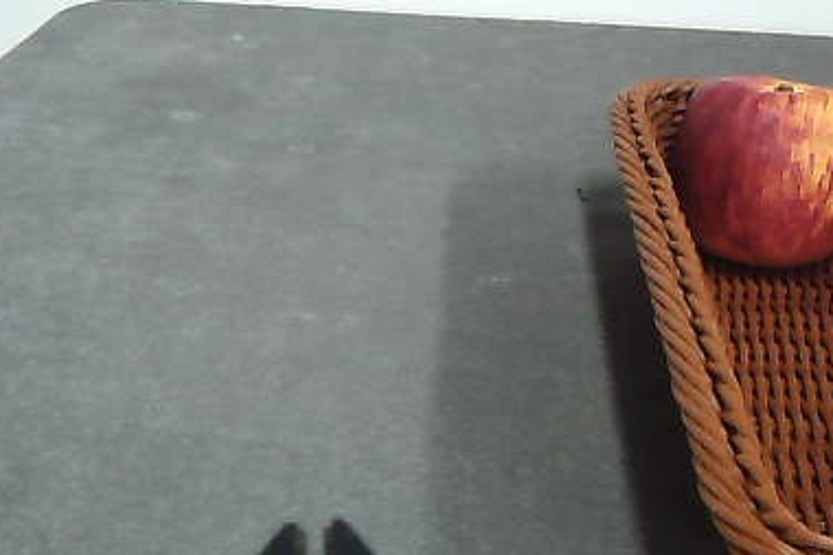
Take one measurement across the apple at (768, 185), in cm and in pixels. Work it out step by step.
True size ≈ 6.8 cm
Opposite edges: (756, 265), (785, 81)
Size in the image = √((785 - 756)² + (265 - 81)²) = 186 px
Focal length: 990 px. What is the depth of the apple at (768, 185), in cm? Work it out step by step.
Depth = focal length × true size / size in the image = 990 × 6.8 / 186 = 36.2 cm
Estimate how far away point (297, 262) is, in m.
0.41
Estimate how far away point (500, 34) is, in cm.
68.2
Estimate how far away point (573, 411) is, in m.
0.33
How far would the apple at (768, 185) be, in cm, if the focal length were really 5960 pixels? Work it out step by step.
Depth = focal length × true size / size in the image = 5960 × 6.8 / 186 = 217.9 cm
